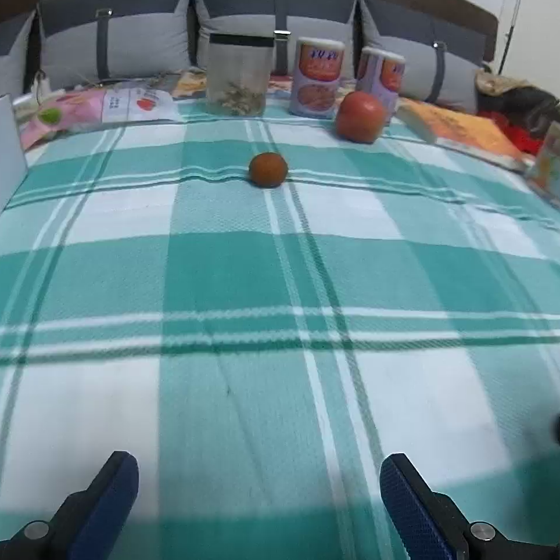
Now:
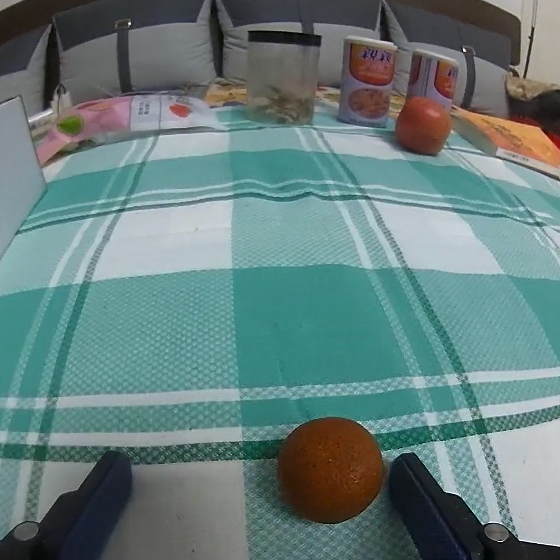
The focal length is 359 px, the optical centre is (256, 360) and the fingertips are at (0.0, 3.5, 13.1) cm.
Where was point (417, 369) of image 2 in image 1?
[298, 302]
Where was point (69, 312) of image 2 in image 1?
[47, 267]
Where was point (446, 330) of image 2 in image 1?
[330, 277]
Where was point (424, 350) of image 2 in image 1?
[307, 289]
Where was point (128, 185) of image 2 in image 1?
[97, 170]
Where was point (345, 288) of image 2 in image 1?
[254, 247]
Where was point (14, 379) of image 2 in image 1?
[5, 313]
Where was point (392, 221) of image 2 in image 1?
[307, 198]
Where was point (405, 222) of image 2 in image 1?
[319, 199]
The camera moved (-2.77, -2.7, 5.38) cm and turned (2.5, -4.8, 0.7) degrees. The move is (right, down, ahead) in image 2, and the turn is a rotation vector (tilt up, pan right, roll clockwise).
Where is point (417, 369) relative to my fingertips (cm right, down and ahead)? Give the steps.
In image 1: (298, 302)
Lens distortion: too large to triangulate
Depth: about 13.8 cm
Right of the camera: about 6.7 cm
Down from the camera: about 0.4 cm
From the fingertips = (right, down, depth) - fingertips = (6.7, 0.4, 13.8) - (0.0, 3.5, 13.1) = (6.7, -3.1, 0.7) cm
Would the fingertips close on that exact spot? no
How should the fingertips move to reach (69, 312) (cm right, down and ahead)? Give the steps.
In image 1: (47, 267)
Lens distortion: too large to triangulate
Depth: about 16.2 cm
Right of the camera: about -9.4 cm
Down from the camera: about -2.4 cm
From the fingertips = (right, down, depth) - fingertips = (-9.4, -2.4, 16.2) - (0.0, 3.5, 13.1) = (-9.4, -5.9, 3.1) cm
Would the fingertips close on that exact spot? no
